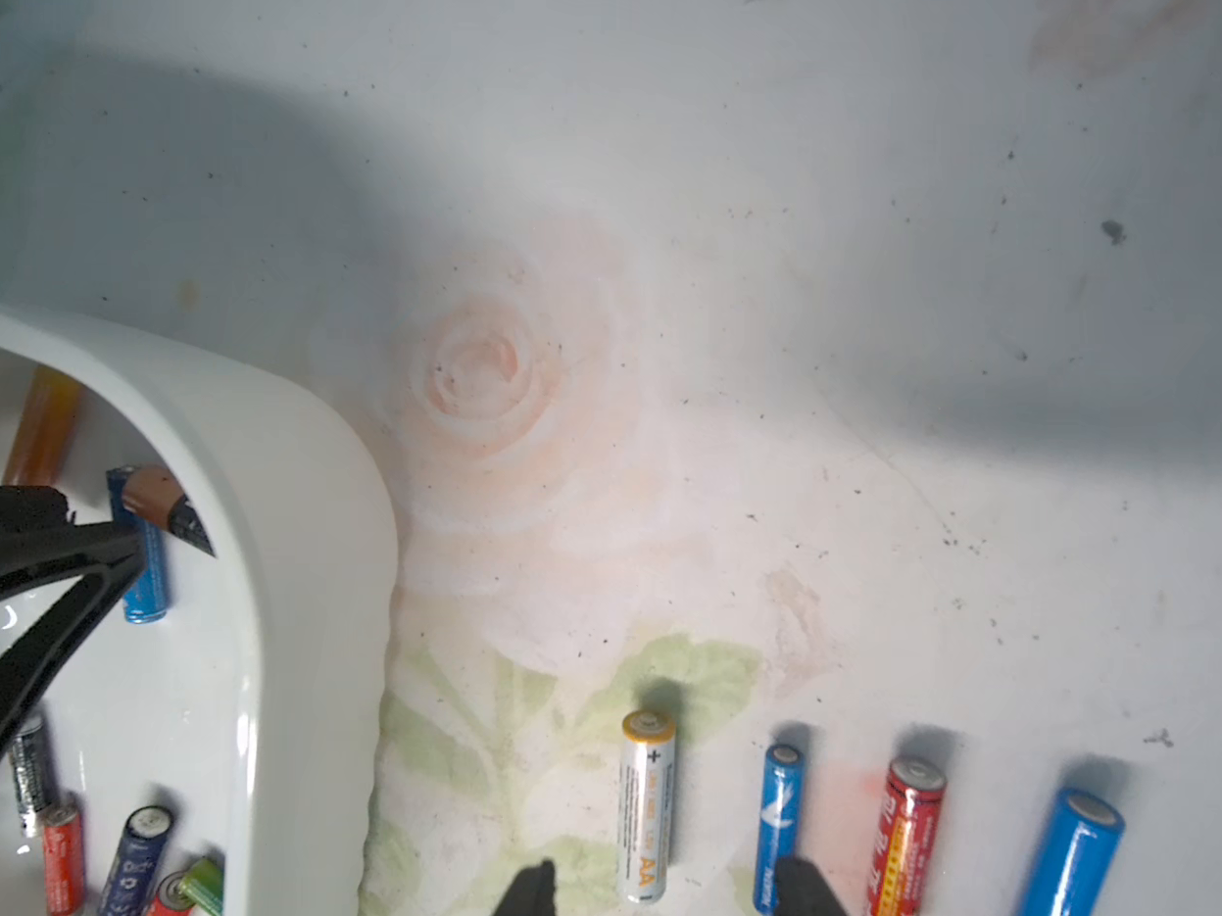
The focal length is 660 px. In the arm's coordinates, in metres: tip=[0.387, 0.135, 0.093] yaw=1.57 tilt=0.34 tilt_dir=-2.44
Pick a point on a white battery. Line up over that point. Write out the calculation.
White battery: pixel (650, 735)
Where the gripper would land: (719, 649)
Gap right in the image ≈ -0.016 m
Gap up in the image ≈ -0.019 m
Image right, in the arm's axes = (cos(yaw), sin(yaw)) = (cos(1.57), sin(1.57)) = (0.001, 1.000)
Image up, in the arm's axes = (-sin(yaw), cos(yaw)) = (-1.000, 0.001)
Move = gap right × image right + gap up × image up = -0.016 × (0.001, 1.000) + (-0.019) × (-1.000, 0.001) = (0.019, -0.016) m
New position = tip + move = (0.387, 0.135) + (0.019, -0.016) = (0.406, 0.119) m
Distance to move = √(0.019² + (-0.016)²) = 0.025 m
Already lined up (within 0.02 m)? 0.025 ≥ 0.02, so no
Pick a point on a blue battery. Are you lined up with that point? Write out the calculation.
Blue battery: pixel (1087, 825)
Where the gripper would land: (719, 649)
Gap right in the image ≈ 0.086 m
Gap up in the image ≈ -0.028 m
Image right, in the arm's axes = (cos(yaw), sin(yaw)) = (cos(1.57), sin(1.57)) = (0.001, 1.000)
Image up, in the arm's axes = (-sin(yaw), cos(yaw)) = (-1.000, 0.001)
Move = gap right × image right + gap up × image up = 0.086 × (0.001, 1.000) + (-0.028) × (-1.000, 0.001) = (0.028, 0.086) m
New position = tip + move = (0.387, 0.135) + (0.028, 0.086) = (0.415, 0.221) m
Distance to move = √(0.028² + 0.086²) = 0.090 m
Lined up (within 0.02 m)? 0.090 ≥ 0.02, so no
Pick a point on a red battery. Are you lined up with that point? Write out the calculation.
Red battery: pixel (917, 784)
Where the gripper would land: (719, 649)
Gap right in the image ≈ 0.050 m
Gap up in the image ≈ -0.024 m
Image right, in the arm's axes = (cos(yaw), sin(yaw)) = (cos(1.57), sin(1.57)) = (0.001, 1.000)
Image up, in the arm's axes = (-sin(yaw), cos(yaw)) = (-1.000, 0.001)
Move = gap right × image right + gap up × image up = 0.050 × (0.001, 1.000) + (-0.024) × (-1.000, 0.001) = (0.024, 0.050) m
New position = tip + move = (0.387, 0.135) + (0.024, 0.050) = (0.411, 0.185) m
Distance to move = √(0.024² + 0.050²) = 0.055 m
Lined up (within 0.02 m)? 0.055 ≥ 0.02, so no
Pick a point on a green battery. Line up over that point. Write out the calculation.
Green battery: pixel (205, 874)
Where the gripper would land: (719, 649)
Gap right in the image ≈ -0.170 m
Gap up in the image ≈ -0.089 m
Image right, in the arm's axes = (cos(yaw), sin(yaw)) = (cos(1.57), sin(1.57)) = (0.001, 1.000)
Image up, in the arm's axes = (-sin(yaw), cos(yaw)) = (-1.000, 0.001)
Move = gap right × image right + gap up × image up = -0.170 × (0.001, 1.000) + (-0.089) × (-1.000, 0.001) = (0.089, -0.170) m
New position = tip + move = (0.387, 0.135) + (0.089, -0.170) = (0.476, -0.035) m
Distance to move = √(0.089² + (-0.170)²) = 0.192 m
Already lined up (within 0.02 m)? 0.192 ≥ 0.02, so no
